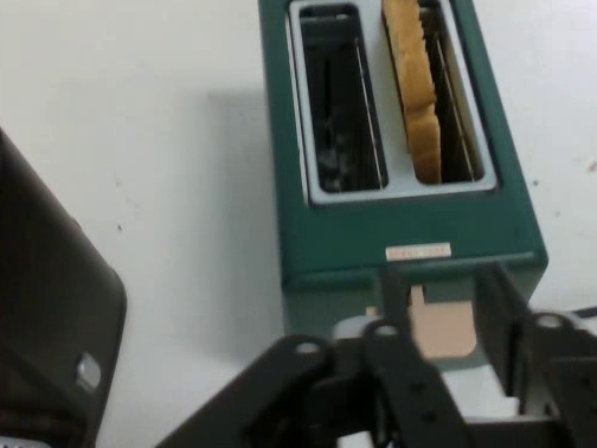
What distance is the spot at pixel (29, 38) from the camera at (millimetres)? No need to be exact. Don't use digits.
Six hundred twenty-eight millimetres
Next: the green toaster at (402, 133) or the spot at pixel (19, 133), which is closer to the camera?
The green toaster at (402, 133)
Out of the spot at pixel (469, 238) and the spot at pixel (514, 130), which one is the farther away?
The spot at pixel (514, 130)
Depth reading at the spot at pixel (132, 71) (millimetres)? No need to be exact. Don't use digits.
Six hundred five millimetres
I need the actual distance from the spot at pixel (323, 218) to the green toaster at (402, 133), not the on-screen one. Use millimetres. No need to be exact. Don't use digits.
Sixty-six millimetres
